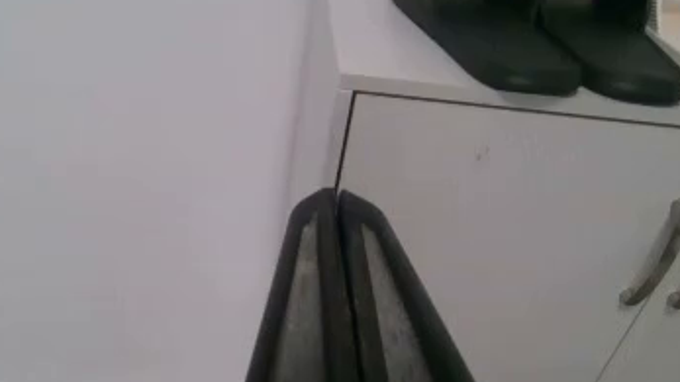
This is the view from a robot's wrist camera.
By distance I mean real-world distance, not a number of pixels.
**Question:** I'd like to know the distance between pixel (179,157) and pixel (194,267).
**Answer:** About 161 mm, straight-line.

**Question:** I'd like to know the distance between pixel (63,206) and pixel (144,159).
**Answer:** About 124 mm, straight-line.

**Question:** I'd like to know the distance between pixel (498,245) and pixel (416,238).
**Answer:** About 61 mm, straight-line.

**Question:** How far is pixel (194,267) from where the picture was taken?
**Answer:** Looks like 810 mm.

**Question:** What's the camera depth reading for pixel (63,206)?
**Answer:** Looks like 748 mm.

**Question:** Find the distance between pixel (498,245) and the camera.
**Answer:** Around 457 mm.

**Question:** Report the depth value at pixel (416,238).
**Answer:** It's 442 mm away.

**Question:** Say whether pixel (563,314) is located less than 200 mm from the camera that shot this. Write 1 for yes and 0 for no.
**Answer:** 0

